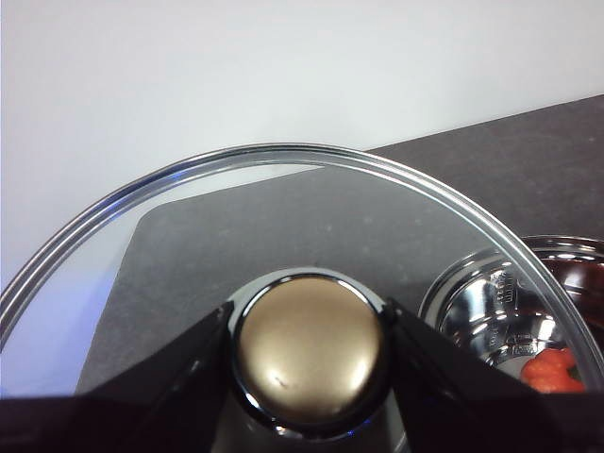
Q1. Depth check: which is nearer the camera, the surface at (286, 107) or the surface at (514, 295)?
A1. the surface at (514, 295)

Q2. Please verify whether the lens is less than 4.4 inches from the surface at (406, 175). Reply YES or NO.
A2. NO

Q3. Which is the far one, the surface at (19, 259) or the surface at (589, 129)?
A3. the surface at (19, 259)

